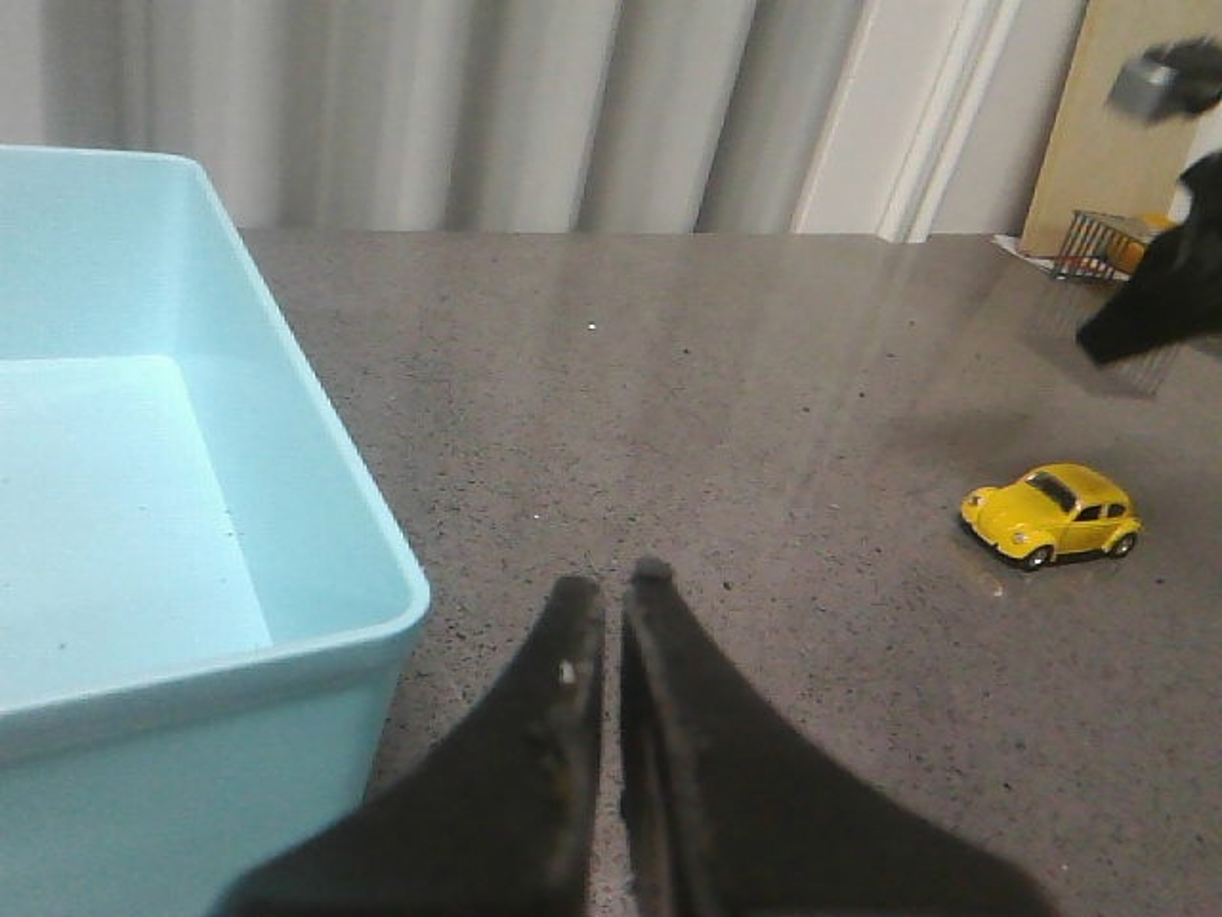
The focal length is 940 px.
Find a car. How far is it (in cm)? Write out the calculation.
Location: (1062, 511)
Edges: (970, 528), (1131, 504)
Span in the image = sqrt((1131 - 970)^2 + (528 - 504)^2) = 163 px
True span ≈ 8.8 cm
Distance = focal length * true span / span in the image = 940 * 8.8 / 163 = 50.7 cm
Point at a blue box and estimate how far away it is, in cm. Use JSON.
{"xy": [214, 591], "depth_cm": 33.6}
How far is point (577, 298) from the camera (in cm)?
66.4
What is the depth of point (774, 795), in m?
0.07
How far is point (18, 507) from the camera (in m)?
0.34
